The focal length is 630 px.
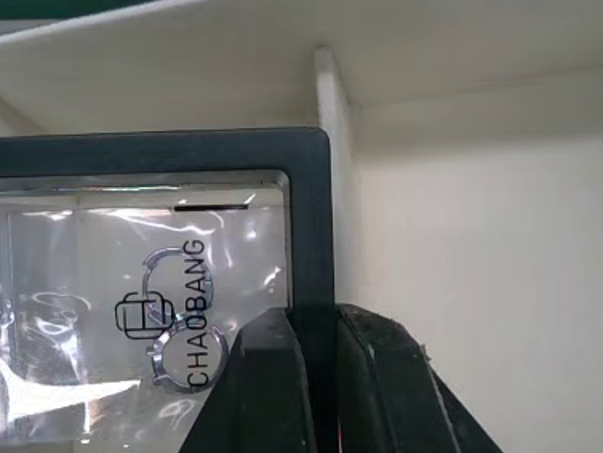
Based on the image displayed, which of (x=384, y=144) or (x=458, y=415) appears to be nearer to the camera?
(x=458, y=415)

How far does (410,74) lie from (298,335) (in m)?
0.081

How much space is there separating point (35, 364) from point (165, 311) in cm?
2.3

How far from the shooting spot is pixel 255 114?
6.40 inches

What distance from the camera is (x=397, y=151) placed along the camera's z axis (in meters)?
0.161

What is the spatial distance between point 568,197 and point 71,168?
0.371 ft

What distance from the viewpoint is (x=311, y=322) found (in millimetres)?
97

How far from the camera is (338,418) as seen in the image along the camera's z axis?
9.3cm

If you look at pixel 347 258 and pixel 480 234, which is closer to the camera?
pixel 347 258

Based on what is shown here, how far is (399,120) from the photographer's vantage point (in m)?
0.162

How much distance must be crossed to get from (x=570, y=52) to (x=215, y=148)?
3.70 inches

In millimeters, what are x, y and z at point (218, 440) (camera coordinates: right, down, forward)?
(-9, 23, 67)

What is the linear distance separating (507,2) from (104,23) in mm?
81

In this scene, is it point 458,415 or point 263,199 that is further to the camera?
point 263,199

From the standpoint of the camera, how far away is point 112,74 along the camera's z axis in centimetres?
14.2

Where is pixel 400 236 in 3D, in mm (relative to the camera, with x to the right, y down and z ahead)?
(24, 2, 155)

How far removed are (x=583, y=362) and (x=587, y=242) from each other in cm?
2.7

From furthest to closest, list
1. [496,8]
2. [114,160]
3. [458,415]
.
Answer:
[496,8] > [114,160] > [458,415]

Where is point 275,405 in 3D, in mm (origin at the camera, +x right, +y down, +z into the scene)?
(-3, 19, 68)

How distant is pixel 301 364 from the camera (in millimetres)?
78

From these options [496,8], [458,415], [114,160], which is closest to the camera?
[458,415]

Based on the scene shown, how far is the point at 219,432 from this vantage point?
6.8 cm

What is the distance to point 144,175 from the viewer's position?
9.9cm
